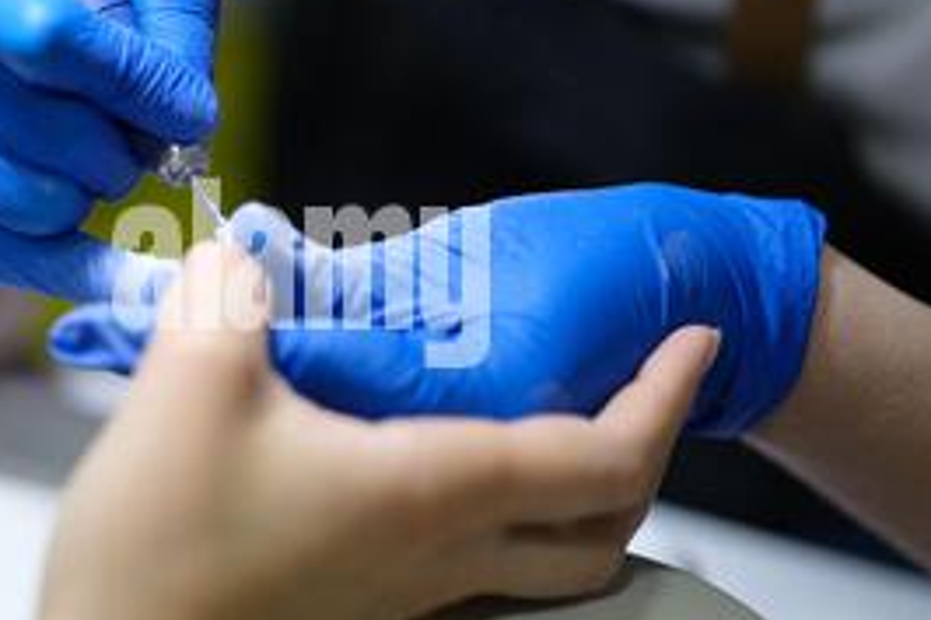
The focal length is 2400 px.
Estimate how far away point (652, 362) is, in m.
0.556
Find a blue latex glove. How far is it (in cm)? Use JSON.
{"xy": [530, 306], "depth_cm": 55.4}
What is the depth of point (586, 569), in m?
0.551
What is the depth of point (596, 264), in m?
0.565
